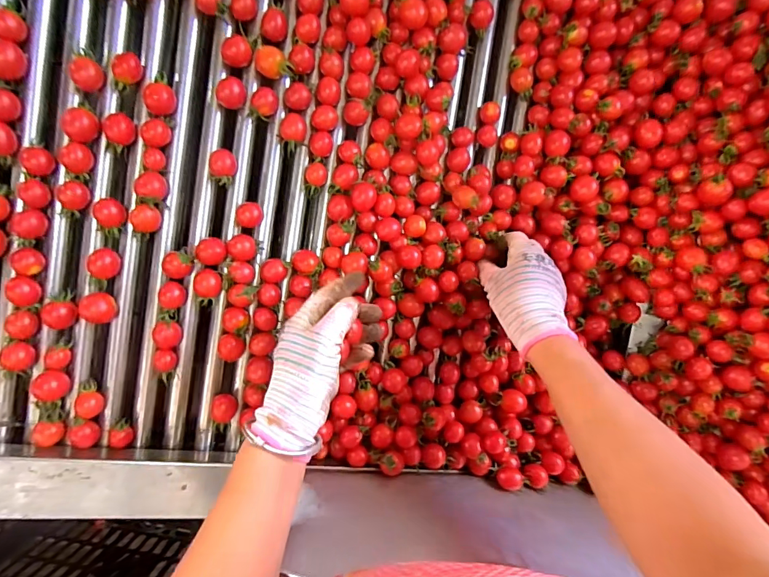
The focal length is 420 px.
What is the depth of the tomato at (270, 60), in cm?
43.5
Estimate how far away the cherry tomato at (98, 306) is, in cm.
42.2
